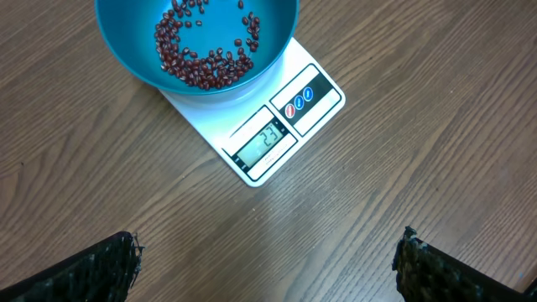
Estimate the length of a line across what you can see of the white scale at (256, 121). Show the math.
True span ≈ 15.2 cm
Opposite edges: (207, 141), (305, 50)
Apparent span = √((305 - 207)² + (141 - 50)²) = 134 px
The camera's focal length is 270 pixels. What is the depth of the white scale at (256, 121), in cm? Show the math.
Distance = focal length · true span / apparent span = 270 · 15.2 / 134 = 30.6 cm
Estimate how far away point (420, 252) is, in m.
0.083
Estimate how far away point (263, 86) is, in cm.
30.2
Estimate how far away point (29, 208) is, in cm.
29.2
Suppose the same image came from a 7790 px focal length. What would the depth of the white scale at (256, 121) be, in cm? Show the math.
Distance = focal length · true span / apparent span = 7790 · 15.2 / 134 = 883.6 cm
